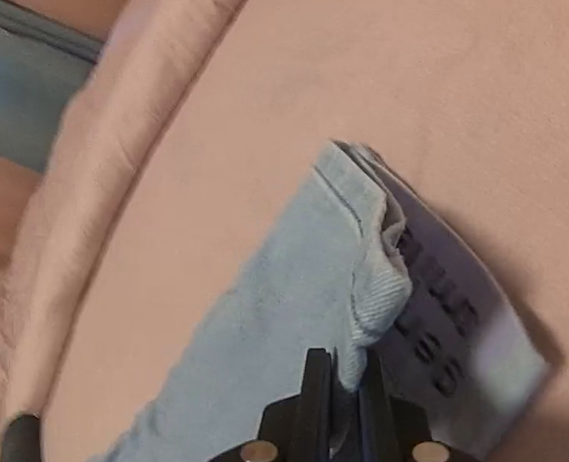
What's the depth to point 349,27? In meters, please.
0.278 meters
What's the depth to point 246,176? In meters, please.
0.323 meters
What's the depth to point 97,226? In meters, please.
0.630 meters
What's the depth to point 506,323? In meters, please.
0.124 meters
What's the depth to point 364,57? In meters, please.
0.250 meters
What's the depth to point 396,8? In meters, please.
0.240 meters
